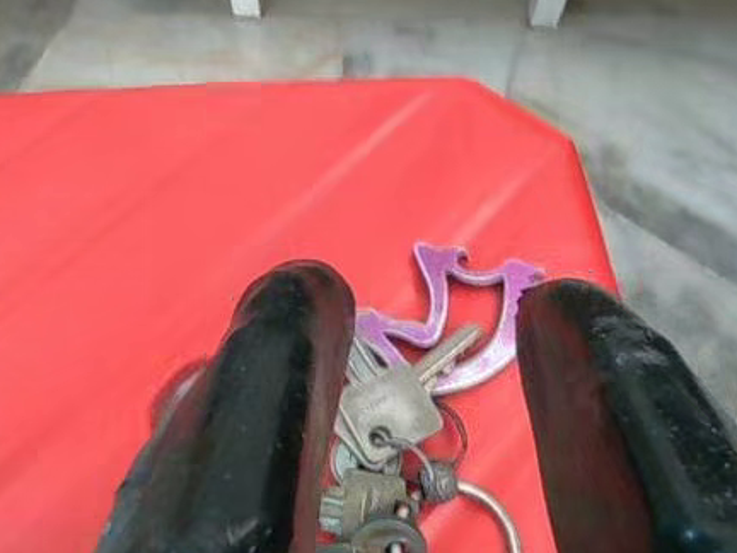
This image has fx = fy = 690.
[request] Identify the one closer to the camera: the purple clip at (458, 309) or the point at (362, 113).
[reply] purple clip at (458, 309)
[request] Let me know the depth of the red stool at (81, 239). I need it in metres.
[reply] 0.227
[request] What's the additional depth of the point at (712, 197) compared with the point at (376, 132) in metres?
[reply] 0.546
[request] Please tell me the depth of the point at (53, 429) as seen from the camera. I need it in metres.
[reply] 0.195
